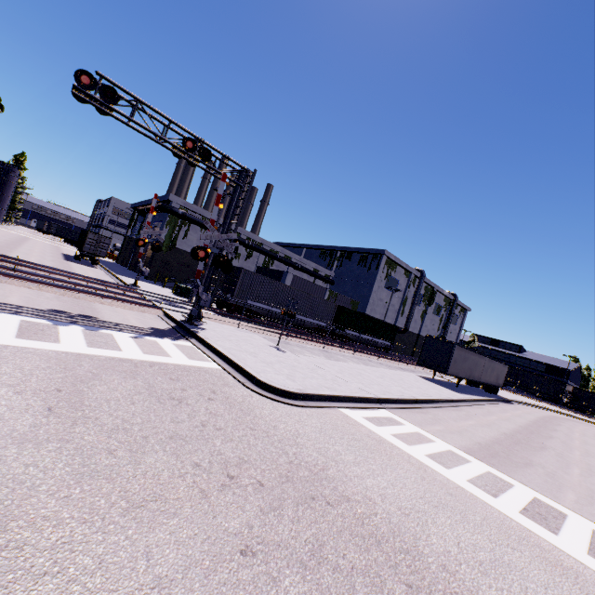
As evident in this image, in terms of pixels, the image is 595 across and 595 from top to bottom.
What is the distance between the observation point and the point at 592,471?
12258 mm

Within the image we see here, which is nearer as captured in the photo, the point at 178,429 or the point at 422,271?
the point at 178,429

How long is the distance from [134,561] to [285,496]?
7.02ft

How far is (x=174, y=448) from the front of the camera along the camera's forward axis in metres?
4.63

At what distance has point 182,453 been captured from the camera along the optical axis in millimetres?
4578

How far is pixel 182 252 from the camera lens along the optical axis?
38.5 m

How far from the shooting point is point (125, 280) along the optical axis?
2639 cm

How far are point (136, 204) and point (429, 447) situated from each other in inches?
2118

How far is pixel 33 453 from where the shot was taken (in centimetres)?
362

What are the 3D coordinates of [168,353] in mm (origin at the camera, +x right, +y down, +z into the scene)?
(-4115, 1798, 9508)

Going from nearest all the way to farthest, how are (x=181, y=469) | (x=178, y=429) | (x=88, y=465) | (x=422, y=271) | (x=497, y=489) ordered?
(x=88, y=465) < (x=181, y=469) < (x=178, y=429) < (x=497, y=489) < (x=422, y=271)

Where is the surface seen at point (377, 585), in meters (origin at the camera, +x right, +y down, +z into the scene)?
(0.90, 3.22, 3.33)

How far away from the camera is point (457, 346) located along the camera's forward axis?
2503 centimetres

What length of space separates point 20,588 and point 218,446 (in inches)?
116

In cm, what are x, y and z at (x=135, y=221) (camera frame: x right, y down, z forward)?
(-2769, -1293, 5078)

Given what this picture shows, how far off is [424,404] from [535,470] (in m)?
5.06

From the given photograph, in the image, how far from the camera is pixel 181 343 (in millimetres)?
11375

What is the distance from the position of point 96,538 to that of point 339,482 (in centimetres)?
367

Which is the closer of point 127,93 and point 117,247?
point 127,93

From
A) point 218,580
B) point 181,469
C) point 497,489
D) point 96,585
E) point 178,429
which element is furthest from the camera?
point 497,489

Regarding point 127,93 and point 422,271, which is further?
point 422,271

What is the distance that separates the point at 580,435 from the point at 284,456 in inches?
1173

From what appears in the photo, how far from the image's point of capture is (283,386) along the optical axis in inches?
352
